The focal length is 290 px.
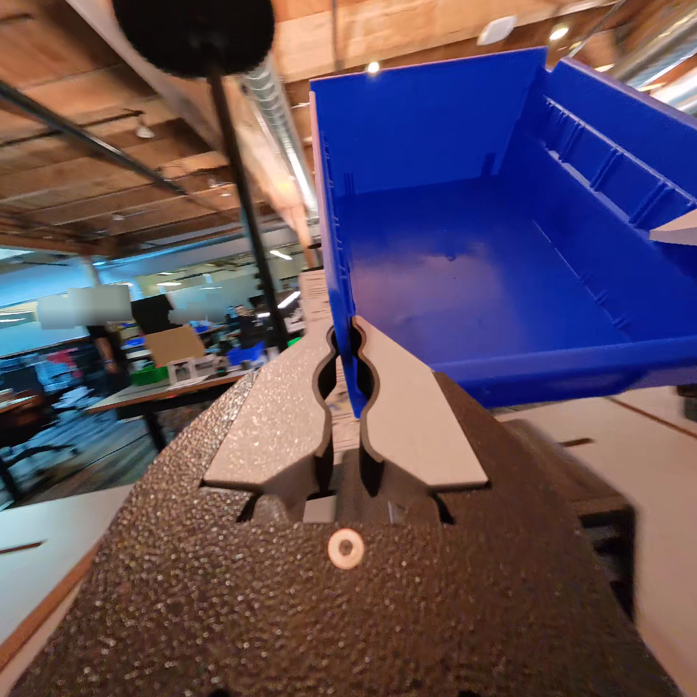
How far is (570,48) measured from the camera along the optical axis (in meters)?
3.12

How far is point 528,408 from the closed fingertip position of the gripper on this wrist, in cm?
83.1

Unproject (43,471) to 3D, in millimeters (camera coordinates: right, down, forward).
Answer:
(-2991, 1200, 2863)

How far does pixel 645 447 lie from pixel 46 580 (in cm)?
117.5

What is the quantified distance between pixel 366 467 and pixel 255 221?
96.0cm

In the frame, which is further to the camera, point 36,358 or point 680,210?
point 36,358

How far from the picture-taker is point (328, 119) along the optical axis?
279 mm

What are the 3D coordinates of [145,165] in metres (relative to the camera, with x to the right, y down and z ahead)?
(-2.562, -2.306, 3.682)

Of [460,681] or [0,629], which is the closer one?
[460,681]

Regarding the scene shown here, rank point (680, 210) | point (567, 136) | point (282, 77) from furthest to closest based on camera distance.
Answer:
1. point (282, 77)
2. point (567, 136)
3. point (680, 210)

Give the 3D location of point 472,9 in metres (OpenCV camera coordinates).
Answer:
(1.101, -3.007, 2.597)

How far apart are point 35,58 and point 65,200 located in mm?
3313

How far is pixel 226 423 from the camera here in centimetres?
7.8

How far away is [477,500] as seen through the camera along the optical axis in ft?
0.20

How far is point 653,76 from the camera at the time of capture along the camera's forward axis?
318.0 cm

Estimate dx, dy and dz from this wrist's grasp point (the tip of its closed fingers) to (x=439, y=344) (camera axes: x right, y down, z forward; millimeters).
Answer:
(67, 12, 62)

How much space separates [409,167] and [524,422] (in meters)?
0.34

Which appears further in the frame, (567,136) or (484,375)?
(567,136)

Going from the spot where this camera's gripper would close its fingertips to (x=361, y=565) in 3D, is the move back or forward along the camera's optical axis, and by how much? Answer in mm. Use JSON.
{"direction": "back", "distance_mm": 104}

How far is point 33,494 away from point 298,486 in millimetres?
3736

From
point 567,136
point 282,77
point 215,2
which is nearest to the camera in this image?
point 567,136

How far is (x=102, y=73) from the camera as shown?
8.636 ft

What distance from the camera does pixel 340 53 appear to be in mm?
2686

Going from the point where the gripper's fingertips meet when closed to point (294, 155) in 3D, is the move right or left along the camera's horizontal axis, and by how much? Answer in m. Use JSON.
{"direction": "left", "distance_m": 0.630}

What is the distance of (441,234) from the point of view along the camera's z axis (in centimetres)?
28.1

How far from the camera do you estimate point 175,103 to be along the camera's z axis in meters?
2.15

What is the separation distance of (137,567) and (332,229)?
15.0cm
